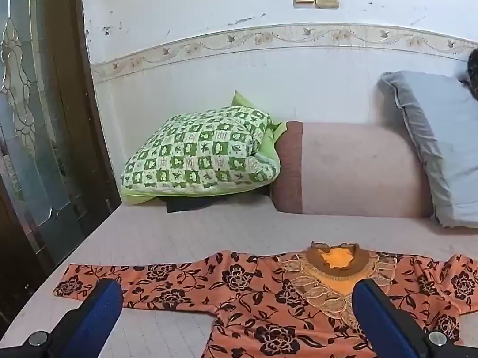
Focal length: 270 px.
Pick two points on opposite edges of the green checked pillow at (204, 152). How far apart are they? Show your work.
Actual size: about 47.5 cm
Edges: (128, 160), (274, 145)
Apparent size = sqrt((274 - 128)^2 + (160 - 145)^2) = 147 px
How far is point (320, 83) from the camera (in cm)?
92.3
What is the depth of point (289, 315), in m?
0.46
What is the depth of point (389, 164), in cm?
71.9
